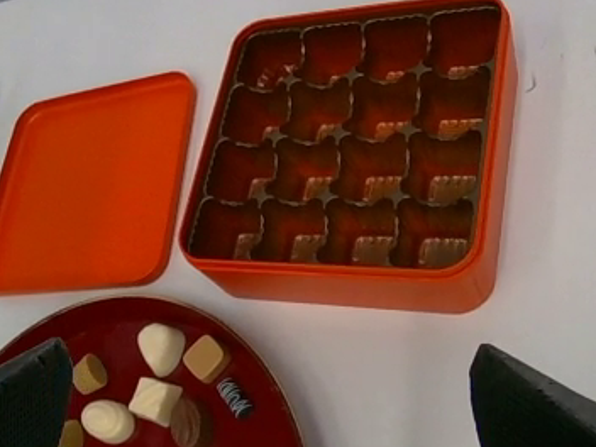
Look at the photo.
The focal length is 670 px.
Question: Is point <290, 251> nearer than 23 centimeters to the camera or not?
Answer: No.

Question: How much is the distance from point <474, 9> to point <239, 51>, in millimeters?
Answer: Around 158 millimeters.

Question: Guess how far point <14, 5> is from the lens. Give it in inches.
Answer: Around 28.1 inches.

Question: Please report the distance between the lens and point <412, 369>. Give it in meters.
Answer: Around 0.377 meters.

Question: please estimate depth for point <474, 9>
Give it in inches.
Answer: Around 16.2 inches.

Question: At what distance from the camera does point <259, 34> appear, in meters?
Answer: Around 0.471 meters.

